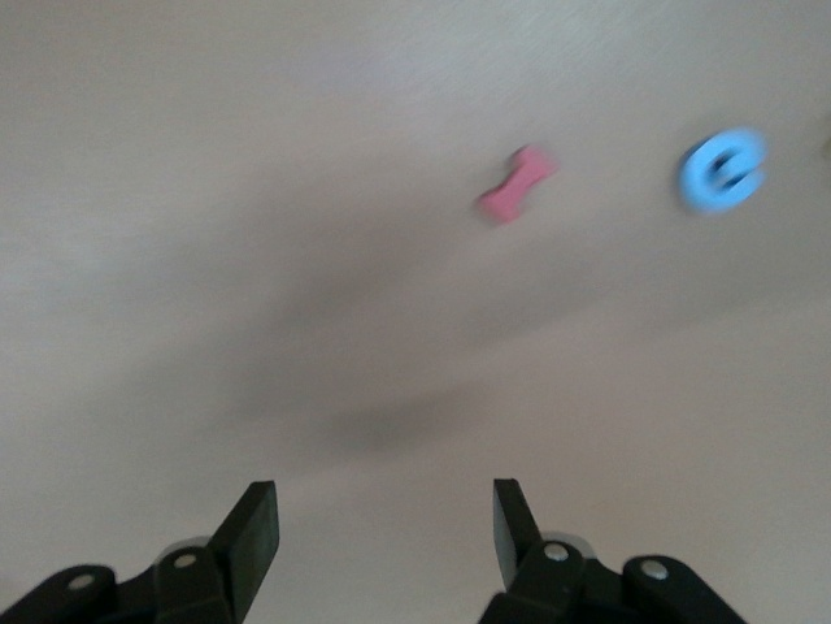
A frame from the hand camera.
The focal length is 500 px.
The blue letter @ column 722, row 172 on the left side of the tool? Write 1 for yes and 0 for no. 0
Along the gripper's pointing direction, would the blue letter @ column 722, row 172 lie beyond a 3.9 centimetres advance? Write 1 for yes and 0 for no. 1
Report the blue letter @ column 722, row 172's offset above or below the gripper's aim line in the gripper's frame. up 11.5 centimetres
